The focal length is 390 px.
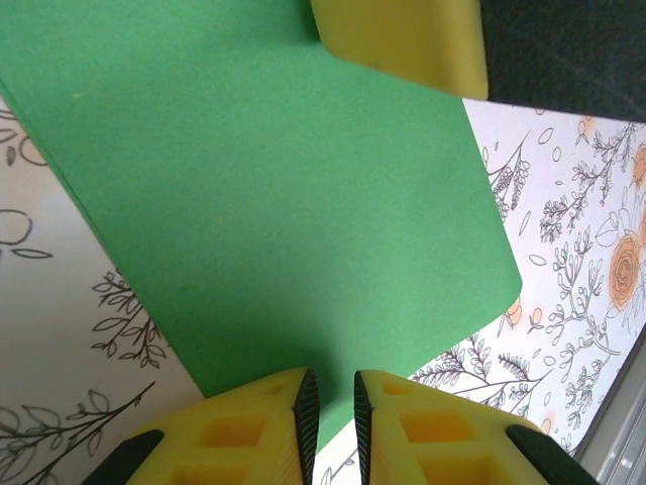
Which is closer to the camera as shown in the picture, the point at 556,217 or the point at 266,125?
the point at 266,125

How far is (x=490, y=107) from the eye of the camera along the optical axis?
4.93 inches

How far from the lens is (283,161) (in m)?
0.085

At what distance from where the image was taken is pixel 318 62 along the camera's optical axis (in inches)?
3.44

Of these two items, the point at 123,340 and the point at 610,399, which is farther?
the point at 610,399

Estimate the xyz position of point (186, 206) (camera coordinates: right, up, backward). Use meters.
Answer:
(-0.027, 0.007, -0.075)

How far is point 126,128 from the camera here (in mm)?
68

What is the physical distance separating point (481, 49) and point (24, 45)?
6.7cm

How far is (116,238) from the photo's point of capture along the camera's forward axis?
6.8 cm

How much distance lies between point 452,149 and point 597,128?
0.330 ft

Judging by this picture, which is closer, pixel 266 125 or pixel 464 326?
pixel 266 125

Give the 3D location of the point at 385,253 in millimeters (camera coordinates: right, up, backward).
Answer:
(16, -3, -105)

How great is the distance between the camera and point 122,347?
71 millimetres

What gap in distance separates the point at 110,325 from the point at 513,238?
5.06 inches

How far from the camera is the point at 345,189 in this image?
96 millimetres

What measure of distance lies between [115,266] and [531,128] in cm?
14.0

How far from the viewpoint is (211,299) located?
0.079m

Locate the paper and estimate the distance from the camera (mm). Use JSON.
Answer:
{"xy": [273, 202], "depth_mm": 85}
